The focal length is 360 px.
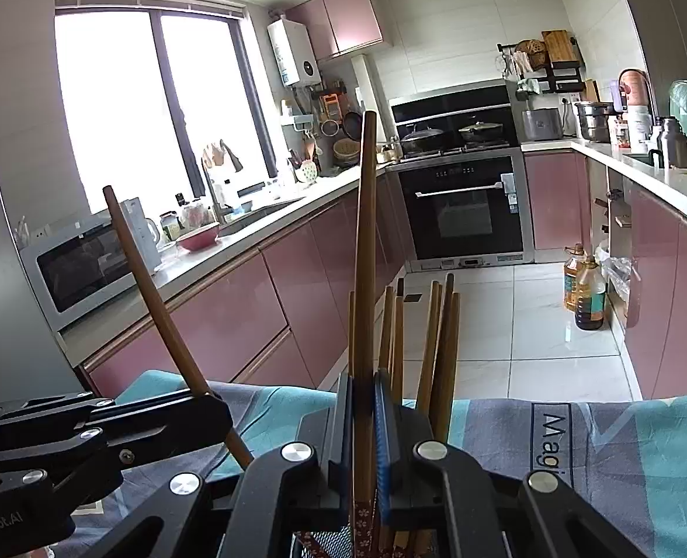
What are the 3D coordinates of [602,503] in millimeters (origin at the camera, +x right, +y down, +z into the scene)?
(195, 169, 178)

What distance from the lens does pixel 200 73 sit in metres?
1.80

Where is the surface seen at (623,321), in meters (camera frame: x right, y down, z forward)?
(1.151, 0.163, 1.145)

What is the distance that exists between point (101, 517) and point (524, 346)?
1.64m

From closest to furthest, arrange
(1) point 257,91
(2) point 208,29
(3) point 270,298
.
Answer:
(3) point 270,298 → (2) point 208,29 → (1) point 257,91

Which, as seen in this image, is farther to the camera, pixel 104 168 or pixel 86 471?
pixel 104 168

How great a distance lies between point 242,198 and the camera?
6.422 ft

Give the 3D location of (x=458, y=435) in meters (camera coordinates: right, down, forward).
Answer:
(0.105, 0.142, 0.294)

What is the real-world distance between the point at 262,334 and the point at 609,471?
1104 millimetres

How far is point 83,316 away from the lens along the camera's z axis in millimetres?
832

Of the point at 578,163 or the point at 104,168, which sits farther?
the point at 578,163

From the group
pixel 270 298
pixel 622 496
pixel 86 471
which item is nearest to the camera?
pixel 86 471

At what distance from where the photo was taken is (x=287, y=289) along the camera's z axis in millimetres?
1343

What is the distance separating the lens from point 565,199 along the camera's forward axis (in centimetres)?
188.9

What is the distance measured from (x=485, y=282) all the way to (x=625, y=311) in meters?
1.05

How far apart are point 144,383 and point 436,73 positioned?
2.73 metres

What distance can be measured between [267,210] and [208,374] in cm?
105.0

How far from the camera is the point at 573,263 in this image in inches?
58.59

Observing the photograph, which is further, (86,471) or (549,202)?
(549,202)

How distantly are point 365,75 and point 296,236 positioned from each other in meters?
1.84

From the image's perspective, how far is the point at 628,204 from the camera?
1.05m

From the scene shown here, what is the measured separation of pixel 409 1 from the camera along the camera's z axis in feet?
7.07

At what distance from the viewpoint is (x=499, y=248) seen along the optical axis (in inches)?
87.28
